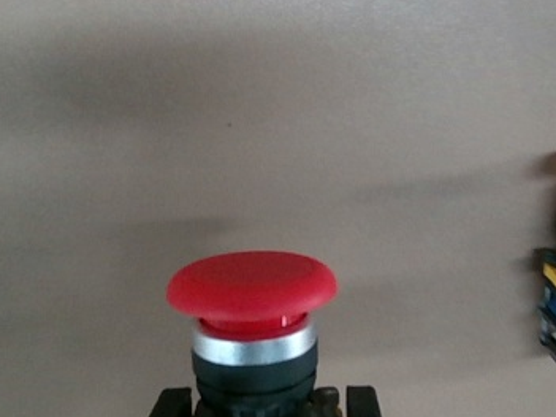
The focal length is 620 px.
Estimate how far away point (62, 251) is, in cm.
20.3
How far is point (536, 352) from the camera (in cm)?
22.6
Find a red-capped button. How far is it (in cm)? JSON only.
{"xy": [246, 295], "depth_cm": 13.1}
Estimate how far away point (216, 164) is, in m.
0.198
